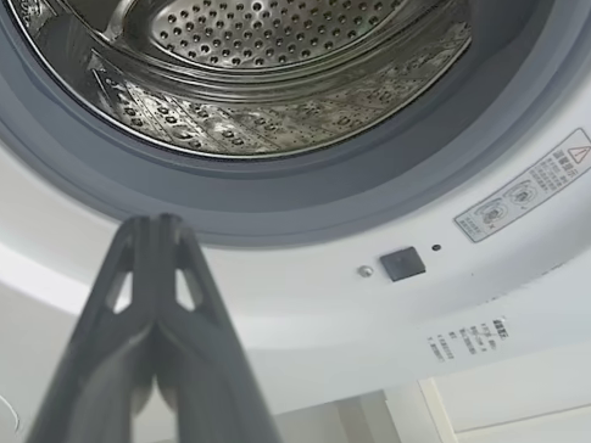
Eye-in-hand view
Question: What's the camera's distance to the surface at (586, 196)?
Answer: 37.3 centimetres

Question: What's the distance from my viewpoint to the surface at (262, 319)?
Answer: 43.4 centimetres

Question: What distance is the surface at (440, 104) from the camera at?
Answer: 36.8 centimetres

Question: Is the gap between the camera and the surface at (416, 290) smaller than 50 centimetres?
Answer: yes

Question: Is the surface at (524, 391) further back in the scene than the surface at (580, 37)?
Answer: yes

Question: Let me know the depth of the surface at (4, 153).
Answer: 34.3 centimetres

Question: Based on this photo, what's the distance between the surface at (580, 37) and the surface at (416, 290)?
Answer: 18.0 centimetres

